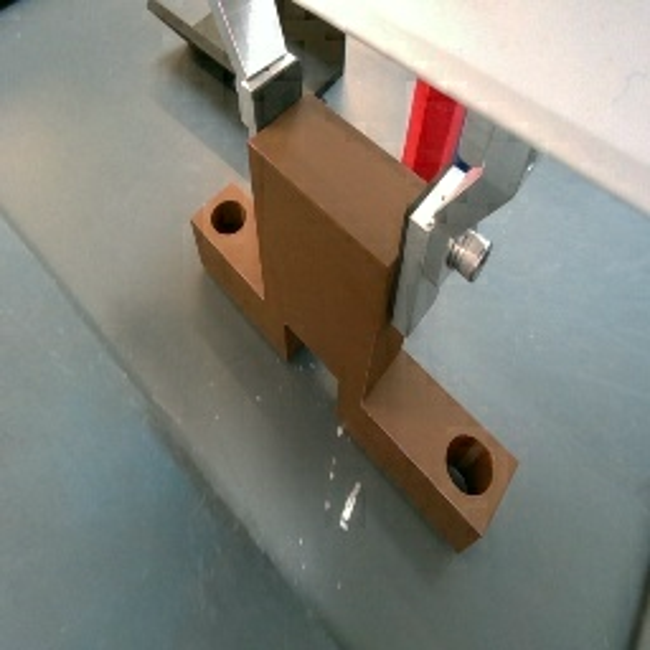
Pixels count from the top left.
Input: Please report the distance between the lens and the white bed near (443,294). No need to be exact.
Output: I don't see a white bed.
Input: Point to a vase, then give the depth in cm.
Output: I don't see a vase.
